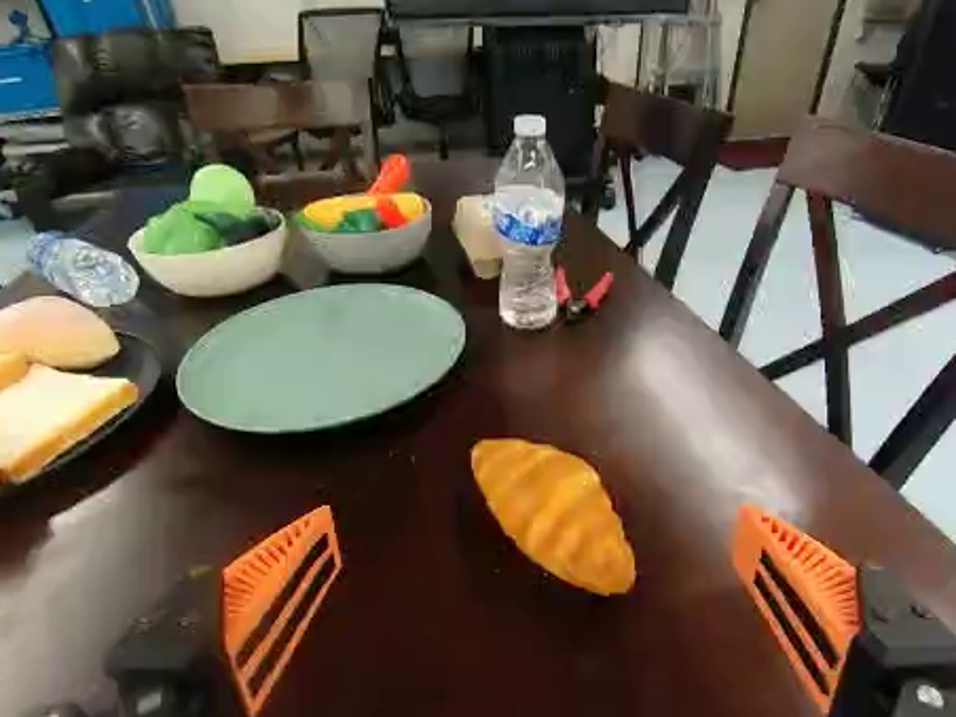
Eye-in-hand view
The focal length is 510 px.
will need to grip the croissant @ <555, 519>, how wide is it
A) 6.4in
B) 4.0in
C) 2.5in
C)
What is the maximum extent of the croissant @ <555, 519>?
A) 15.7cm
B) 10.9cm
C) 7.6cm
B)
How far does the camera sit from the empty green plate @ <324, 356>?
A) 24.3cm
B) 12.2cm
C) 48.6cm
C)
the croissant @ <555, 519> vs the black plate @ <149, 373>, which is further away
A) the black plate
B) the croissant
A)
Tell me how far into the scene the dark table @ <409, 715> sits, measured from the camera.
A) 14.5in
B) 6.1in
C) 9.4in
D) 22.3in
C)
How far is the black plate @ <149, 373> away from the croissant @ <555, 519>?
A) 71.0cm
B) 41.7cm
B)
